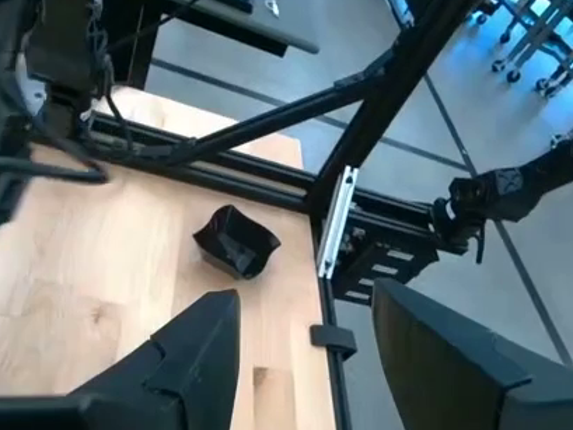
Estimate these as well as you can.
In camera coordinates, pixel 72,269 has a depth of 0.46 metres.
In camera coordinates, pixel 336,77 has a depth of 3.06 metres.
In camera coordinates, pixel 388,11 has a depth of 4.50 metres.
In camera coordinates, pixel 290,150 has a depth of 0.76 metres.
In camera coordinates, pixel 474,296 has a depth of 2.05 metres.
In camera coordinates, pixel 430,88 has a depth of 3.56 metres.
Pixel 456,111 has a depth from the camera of 3.45 metres.
